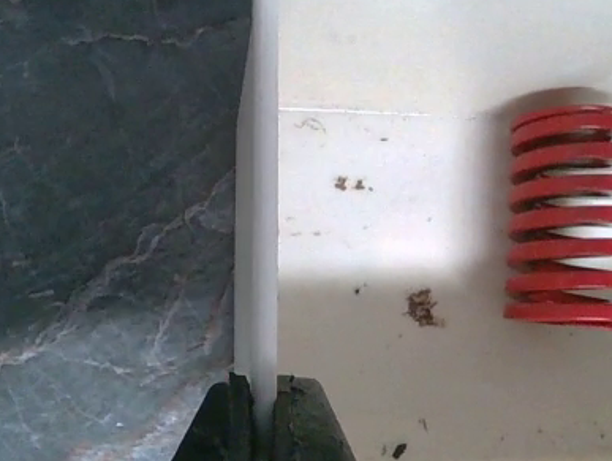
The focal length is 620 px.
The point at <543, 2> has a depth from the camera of 0.116 metres.
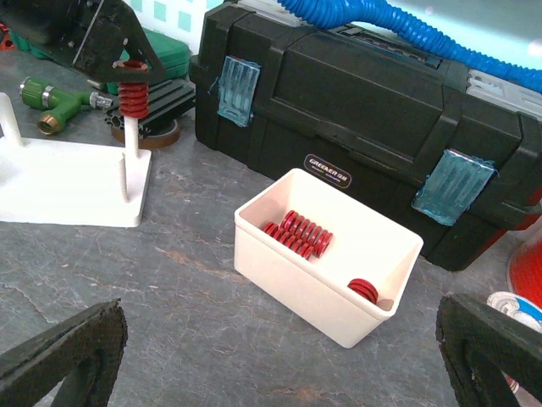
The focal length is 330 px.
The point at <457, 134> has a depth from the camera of 0.301 metres.
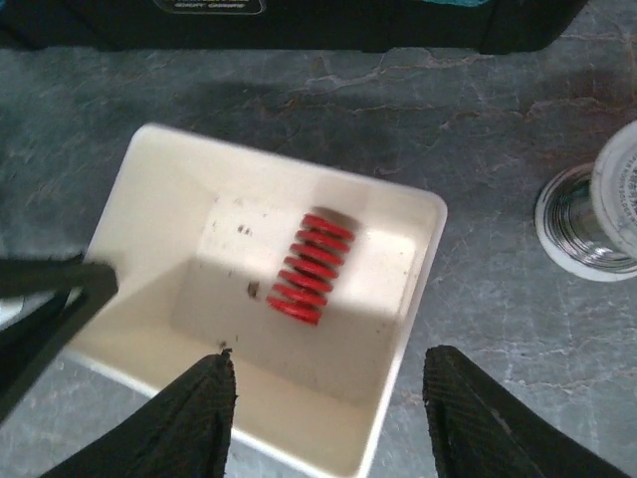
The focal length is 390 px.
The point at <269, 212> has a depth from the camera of 0.231 metres.
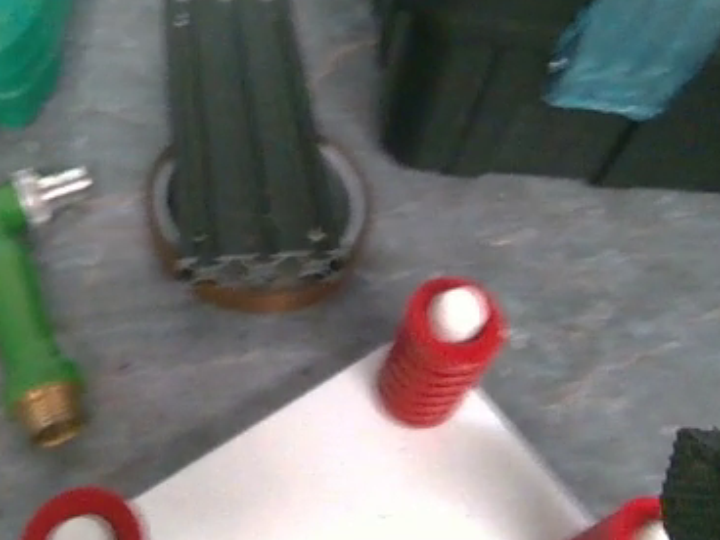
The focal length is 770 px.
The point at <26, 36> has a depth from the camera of 0.306 metres.
